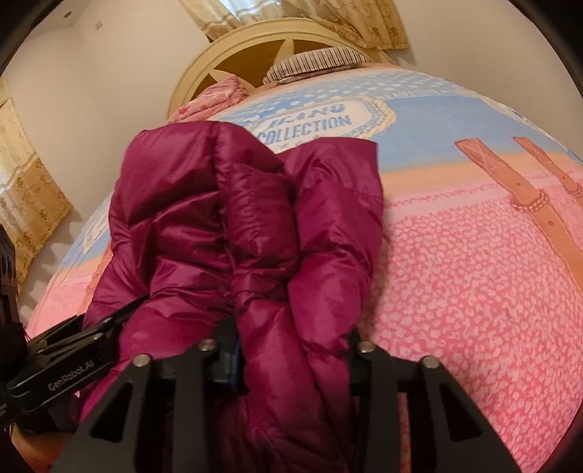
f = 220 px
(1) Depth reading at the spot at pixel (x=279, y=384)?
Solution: 6.8 cm.
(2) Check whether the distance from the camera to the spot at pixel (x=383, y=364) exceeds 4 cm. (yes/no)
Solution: Yes.
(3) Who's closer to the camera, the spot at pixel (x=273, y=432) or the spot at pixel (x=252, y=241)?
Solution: The spot at pixel (x=273, y=432).
